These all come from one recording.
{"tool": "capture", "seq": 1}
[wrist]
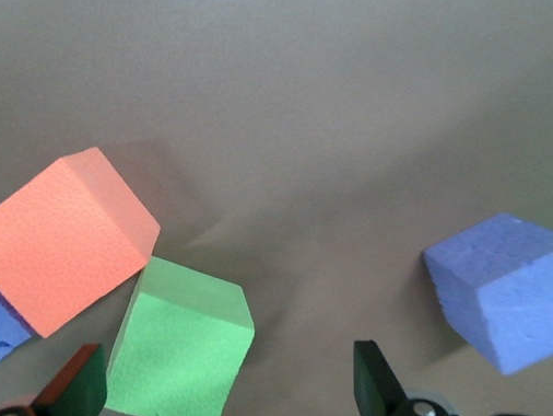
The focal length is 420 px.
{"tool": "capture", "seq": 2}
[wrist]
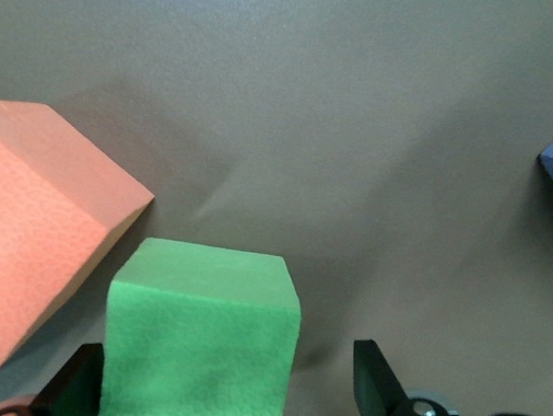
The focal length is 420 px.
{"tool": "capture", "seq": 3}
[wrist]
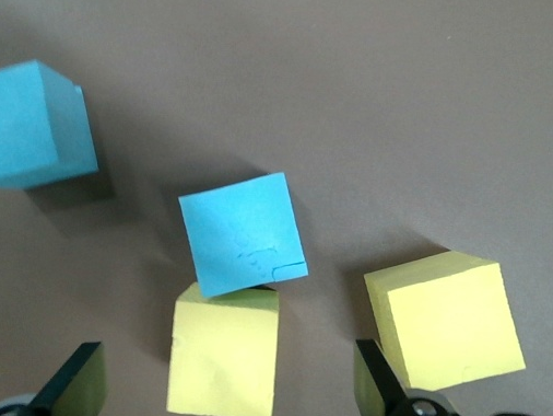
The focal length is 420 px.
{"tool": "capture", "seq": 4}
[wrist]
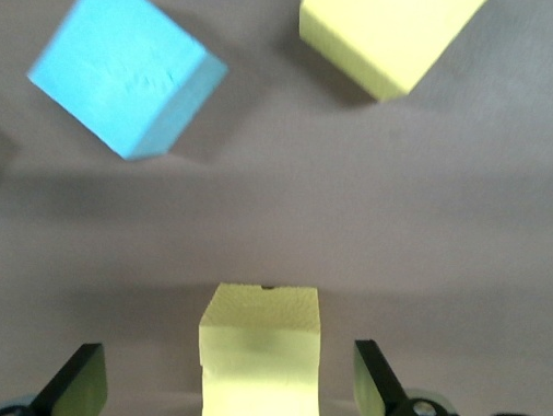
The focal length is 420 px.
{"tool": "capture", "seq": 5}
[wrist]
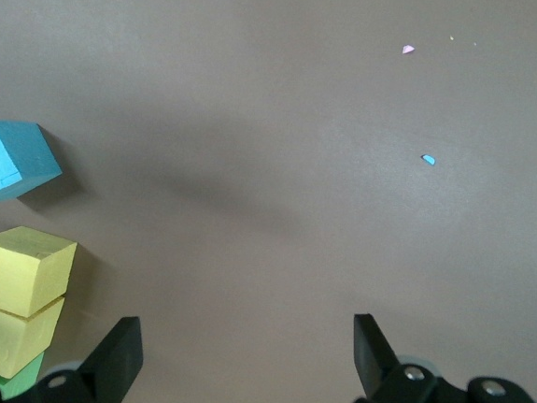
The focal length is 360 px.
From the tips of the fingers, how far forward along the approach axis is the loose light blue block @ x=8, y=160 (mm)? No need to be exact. 167 mm
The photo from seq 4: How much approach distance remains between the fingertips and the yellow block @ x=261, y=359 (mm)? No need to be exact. 34 mm
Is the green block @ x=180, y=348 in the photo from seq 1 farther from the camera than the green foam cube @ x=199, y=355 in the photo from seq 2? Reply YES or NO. YES
